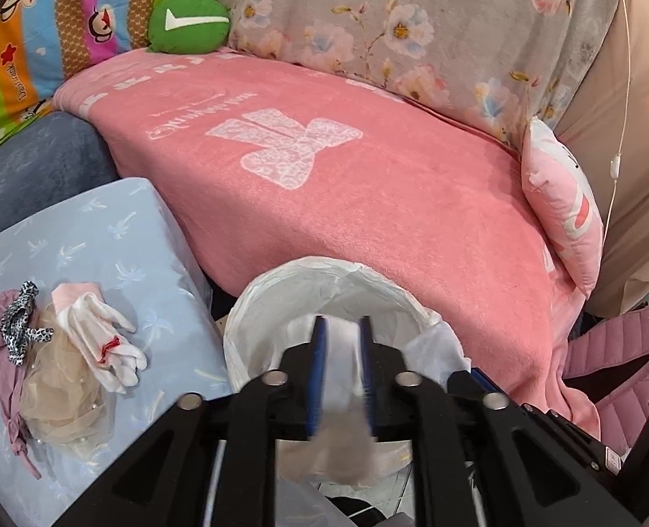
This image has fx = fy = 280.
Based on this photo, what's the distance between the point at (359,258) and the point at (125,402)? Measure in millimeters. Approximately 312 mm.
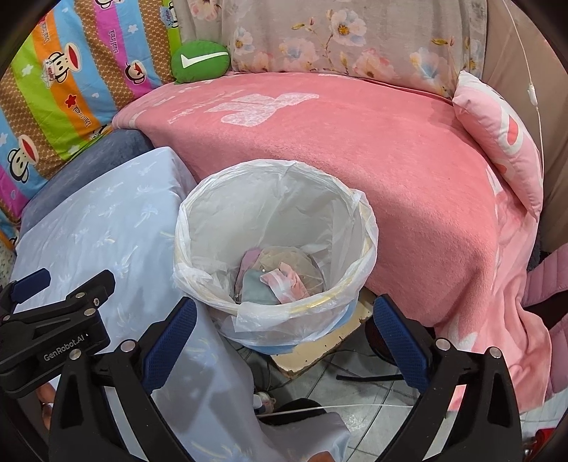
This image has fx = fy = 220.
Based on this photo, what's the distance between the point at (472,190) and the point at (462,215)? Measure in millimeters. Approximately 79 mm.
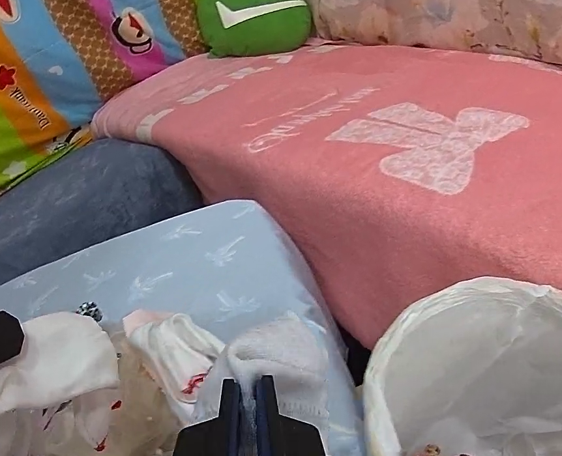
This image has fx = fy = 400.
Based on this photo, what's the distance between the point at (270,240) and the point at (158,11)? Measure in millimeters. Approximately 964 mm.
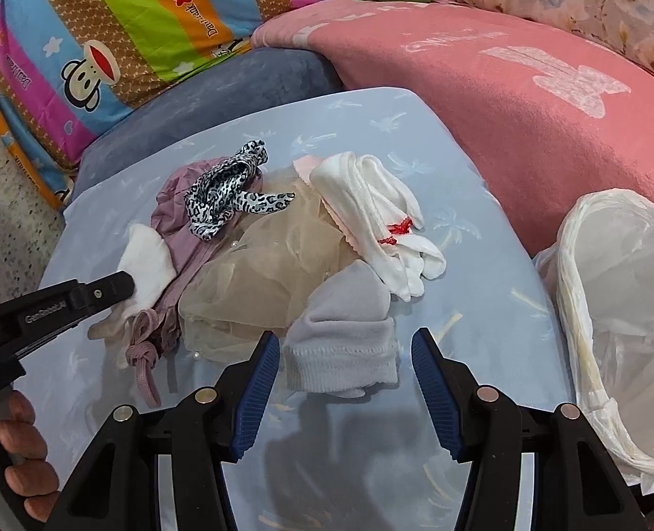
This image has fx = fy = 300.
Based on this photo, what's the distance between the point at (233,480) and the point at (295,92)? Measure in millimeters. Approximately 716 mm.
